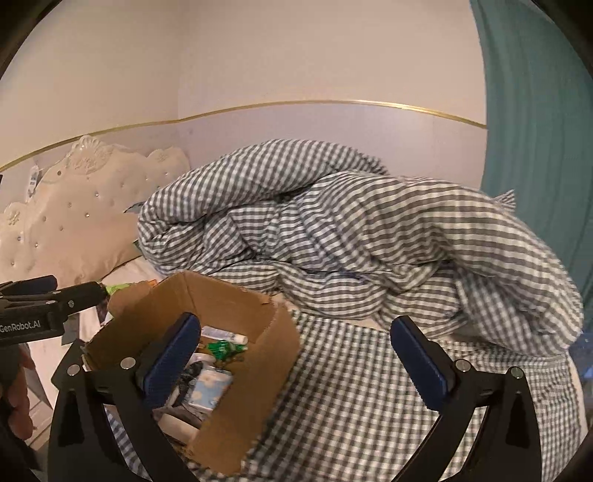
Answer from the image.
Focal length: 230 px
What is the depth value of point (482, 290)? 31.3cm.
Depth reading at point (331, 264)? 49.7cm.
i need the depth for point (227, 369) 37.8cm.
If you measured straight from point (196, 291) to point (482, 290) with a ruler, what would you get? 56.7cm.
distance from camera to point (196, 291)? 44.3cm.
